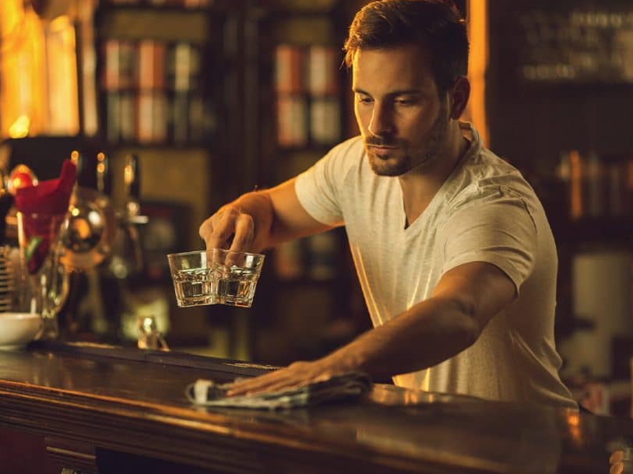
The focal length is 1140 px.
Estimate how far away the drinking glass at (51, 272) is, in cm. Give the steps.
Edges: (50, 221), (57, 336)
True size ≈ 26.9 cm
Size in the image = √((57 - 50)² + (336 - 221)²) = 115 px
Distance = focal length × true size / size in the image = 1140 × 26.9 / 115 = 266.7 cm
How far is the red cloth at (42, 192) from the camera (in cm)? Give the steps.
Edges: (15, 206), (77, 169)
True size ≈ 16.8 cm
Size in the image = √((77 - 15)² + (206 - 169)²) = 72 px
Distance = focal length × true size / size in the image = 1140 × 16.8 / 72 = 266.0 cm
